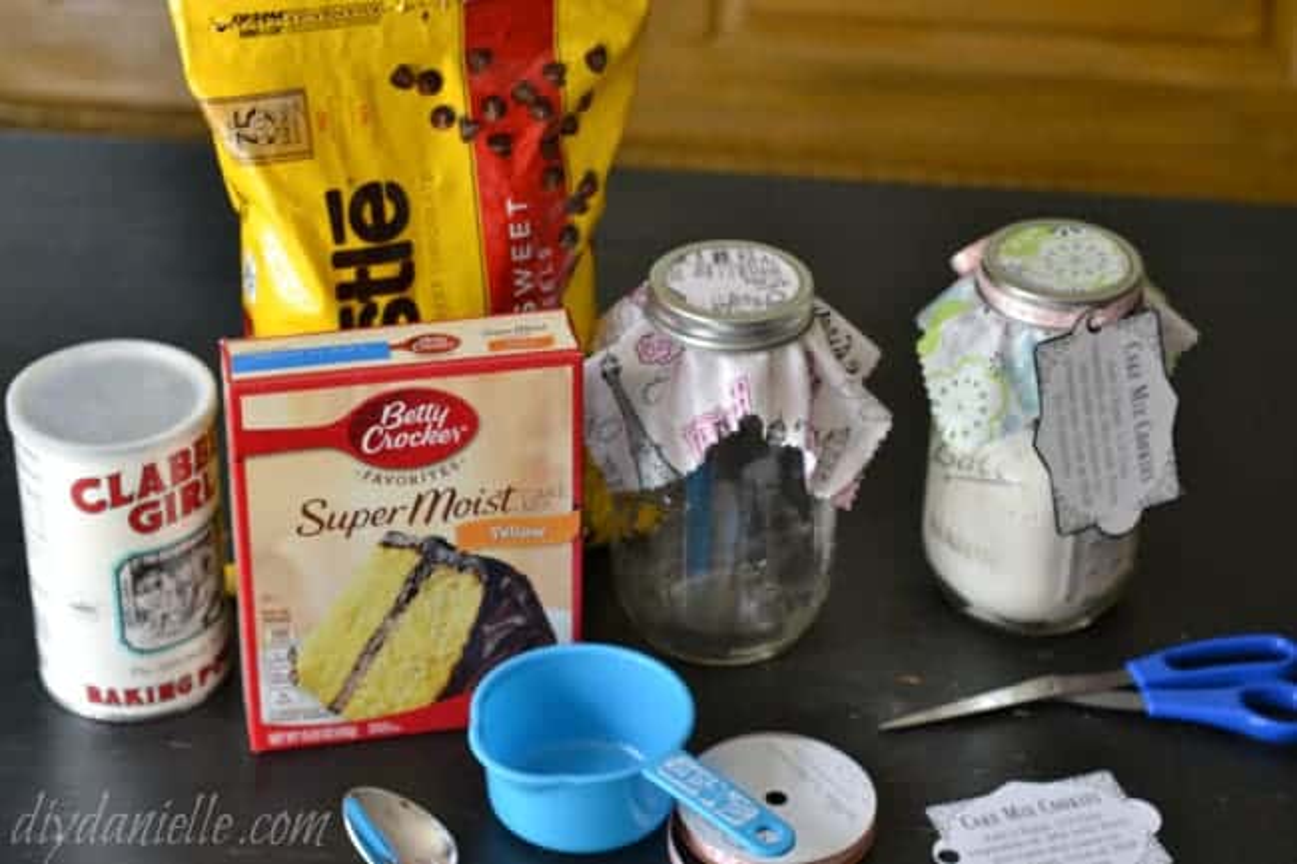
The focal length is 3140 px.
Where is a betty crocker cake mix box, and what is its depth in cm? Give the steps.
Location: (398, 519)
Edges: (314, 743), (477, 320)
Span in the image = √((477 - 314)² + (743 - 320)²) = 453 px
Real span ≈ 19.1 cm
Distance = focal length · real span / span in the image = 3140 · 19.1 / 453 = 132.4 cm
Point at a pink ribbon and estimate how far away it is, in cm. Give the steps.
Location: (1032, 310)
Edges: (950, 266), (1122, 318)
Span in the image = √((1122 - 950)² + (318 - 266)²) = 180 px
Real span ≈ 7.8 cm
Distance = focal length · real span / span in the image = 3140 · 7.8 / 180 = 136.1 cm
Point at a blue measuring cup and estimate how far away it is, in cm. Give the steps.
Location: (601, 755)
Edges: (473, 699), (793, 835)
Span in the image = √((793 - 473)² + (835 - 699)²) = 348 px
Real span ≈ 14.7 cm
Distance = focal length · real span / span in the image = 3140 · 14.7 / 348 = 132.6 cm
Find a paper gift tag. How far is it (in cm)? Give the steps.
Location: (1106, 424)
Edges: (1108, 324), (1108, 533)
Span in the image = 533 - 324 = 209 px
Real span ≈ 9.1 cm
Distance = focal length · real span / span in the image = 3140 · 9.1 / 209 = 136.7 cm
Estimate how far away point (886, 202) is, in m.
1.719
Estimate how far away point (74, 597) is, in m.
1.323
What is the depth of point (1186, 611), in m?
1.439
